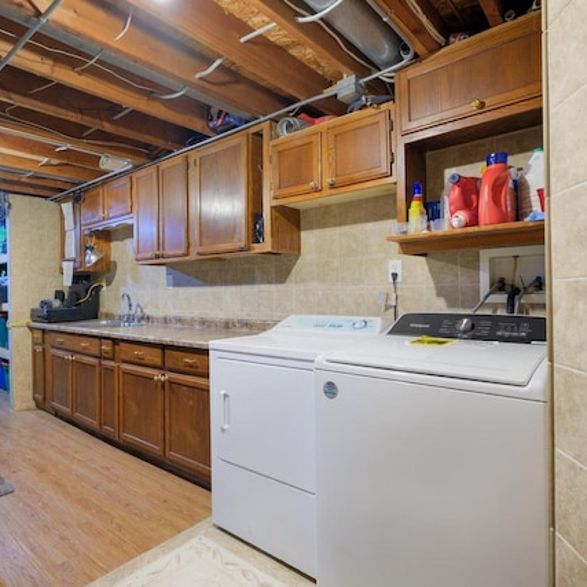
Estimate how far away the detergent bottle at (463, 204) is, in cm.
168.8
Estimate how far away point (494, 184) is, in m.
1.591
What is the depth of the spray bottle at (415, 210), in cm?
181.0
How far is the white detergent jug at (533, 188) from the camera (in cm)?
157.7
